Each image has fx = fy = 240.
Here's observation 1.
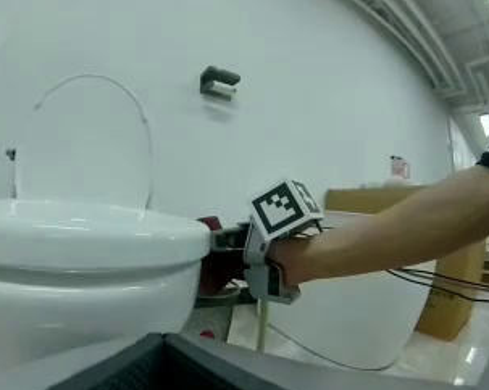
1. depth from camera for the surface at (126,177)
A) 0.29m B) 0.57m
B) 0.57m
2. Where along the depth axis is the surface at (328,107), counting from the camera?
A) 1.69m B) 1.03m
A) 1.69m
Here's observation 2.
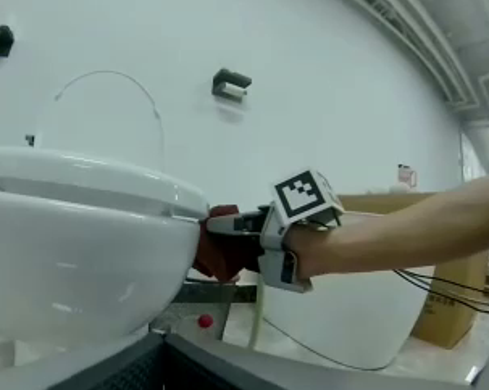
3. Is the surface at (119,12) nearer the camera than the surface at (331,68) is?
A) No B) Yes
B) Yes
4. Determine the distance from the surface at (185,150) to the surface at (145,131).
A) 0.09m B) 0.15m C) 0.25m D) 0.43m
D) 0.43m
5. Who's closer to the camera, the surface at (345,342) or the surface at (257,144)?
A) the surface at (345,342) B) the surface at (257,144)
A) the surface at (345,342)
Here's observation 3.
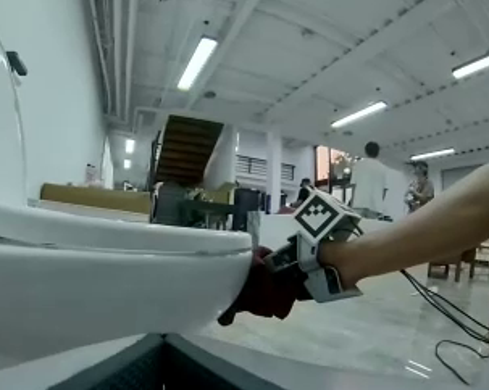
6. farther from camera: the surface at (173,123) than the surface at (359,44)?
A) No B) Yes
B) Yes
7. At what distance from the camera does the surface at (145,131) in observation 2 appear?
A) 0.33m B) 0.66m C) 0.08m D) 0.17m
B) 0.66m
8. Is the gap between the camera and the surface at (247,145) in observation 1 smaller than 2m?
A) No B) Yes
B) Yes
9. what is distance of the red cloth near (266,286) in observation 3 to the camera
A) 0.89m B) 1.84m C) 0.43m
C) 0.43m
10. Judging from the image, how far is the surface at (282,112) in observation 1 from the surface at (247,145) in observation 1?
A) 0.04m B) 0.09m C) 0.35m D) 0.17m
C) 0.35m
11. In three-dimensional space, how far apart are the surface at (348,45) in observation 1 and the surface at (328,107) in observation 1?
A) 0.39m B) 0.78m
B) 0.78m
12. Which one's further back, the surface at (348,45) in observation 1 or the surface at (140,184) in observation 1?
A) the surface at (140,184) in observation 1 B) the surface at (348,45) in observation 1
B) the surface at (348,45) in observation 1
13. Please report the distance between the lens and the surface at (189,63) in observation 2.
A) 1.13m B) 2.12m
A) 1.13m
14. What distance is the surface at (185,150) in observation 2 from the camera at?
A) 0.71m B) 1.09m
B) 1.09m
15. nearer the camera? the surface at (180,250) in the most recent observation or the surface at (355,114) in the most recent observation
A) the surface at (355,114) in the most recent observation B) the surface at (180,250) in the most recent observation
B) the surface at (180,250) in the most recent observation
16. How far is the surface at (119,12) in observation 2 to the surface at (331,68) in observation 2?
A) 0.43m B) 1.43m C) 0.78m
B) 1.43m
